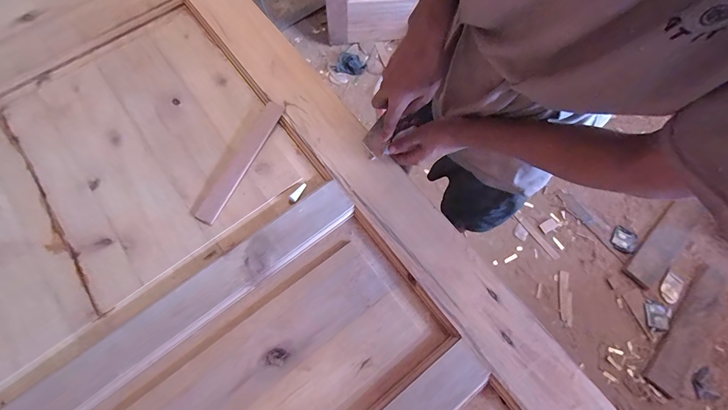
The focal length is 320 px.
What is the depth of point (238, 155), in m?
0.535
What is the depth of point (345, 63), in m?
1.595
